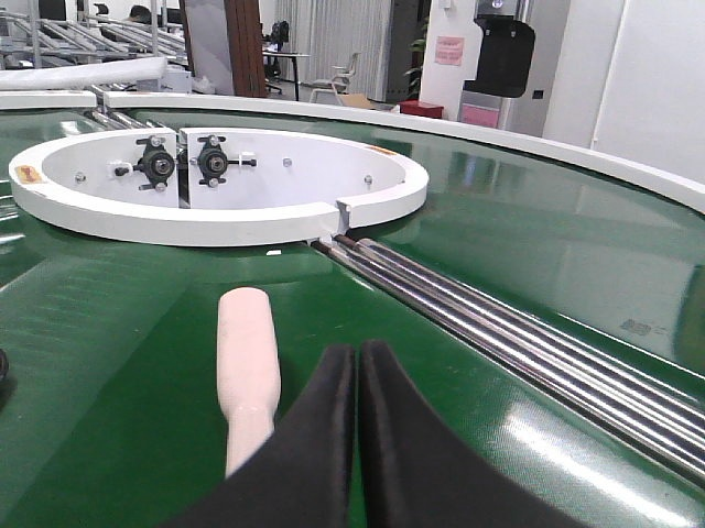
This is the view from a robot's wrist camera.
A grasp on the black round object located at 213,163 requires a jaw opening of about 5.7 centimetres.
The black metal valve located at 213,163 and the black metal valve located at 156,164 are 12.0 centimetres apart.
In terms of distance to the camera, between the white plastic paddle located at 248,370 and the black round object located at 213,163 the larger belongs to the black round object.
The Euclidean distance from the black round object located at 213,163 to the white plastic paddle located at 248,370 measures 86.9 centimetres.
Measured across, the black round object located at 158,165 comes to 5.9 centimetres.
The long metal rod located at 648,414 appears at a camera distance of 41.8 centimetres.
